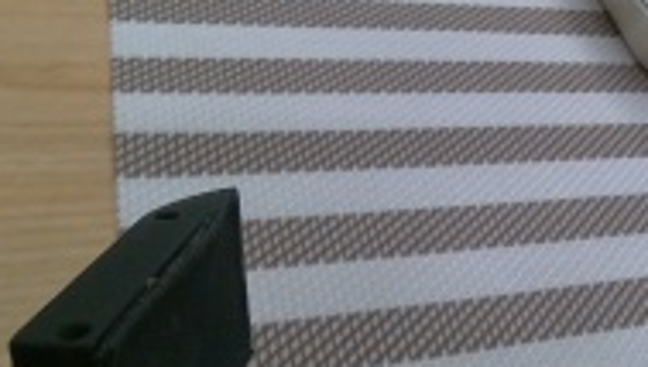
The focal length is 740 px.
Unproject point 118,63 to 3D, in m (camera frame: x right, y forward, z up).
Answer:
(-0.044, 0.173, 0.026)

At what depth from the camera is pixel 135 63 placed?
0.174 m

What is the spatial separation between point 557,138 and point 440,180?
36mm

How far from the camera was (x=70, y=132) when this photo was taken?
0.160 m

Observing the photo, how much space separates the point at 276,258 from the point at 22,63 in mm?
70

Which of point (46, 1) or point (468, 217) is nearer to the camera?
point (468, 217)

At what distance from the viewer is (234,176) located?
0.520 ft

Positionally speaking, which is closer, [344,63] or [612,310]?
[612,310]

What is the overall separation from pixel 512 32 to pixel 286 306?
0.107 meters

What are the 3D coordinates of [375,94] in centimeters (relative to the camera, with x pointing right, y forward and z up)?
(1.3, 17.9, 2.1)

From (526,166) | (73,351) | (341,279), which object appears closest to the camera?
(73,351)

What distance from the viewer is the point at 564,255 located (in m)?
0.158

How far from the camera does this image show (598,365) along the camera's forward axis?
0.143 meters

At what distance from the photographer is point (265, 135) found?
0.547ft

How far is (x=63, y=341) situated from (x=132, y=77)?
0.111m

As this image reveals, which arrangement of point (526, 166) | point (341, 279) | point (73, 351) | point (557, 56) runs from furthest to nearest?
point (557, 56) → point (526, 166) → point (341, 279) → point (73, 351)

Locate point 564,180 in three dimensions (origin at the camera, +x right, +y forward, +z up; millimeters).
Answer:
(58, 172, 1)

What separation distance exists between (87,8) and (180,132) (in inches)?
1.65

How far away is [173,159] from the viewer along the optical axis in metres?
0.159

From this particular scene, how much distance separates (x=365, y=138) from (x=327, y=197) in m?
0.019

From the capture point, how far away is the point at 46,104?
0.537 feet

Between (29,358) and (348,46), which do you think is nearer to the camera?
(29,358)

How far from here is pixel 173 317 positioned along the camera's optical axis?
78mm
